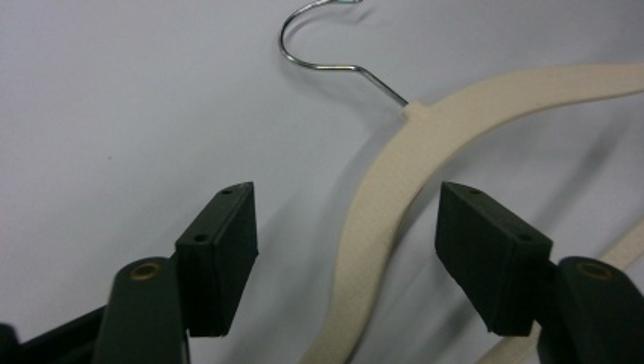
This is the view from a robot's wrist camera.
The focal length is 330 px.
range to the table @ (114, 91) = 14.5 cm
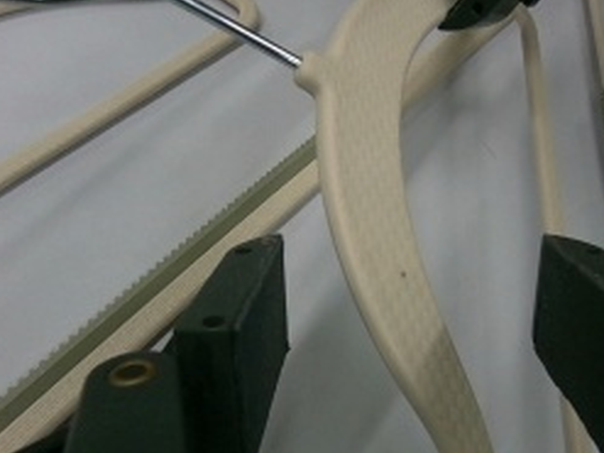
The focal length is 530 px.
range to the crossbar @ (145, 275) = 13.5 cm
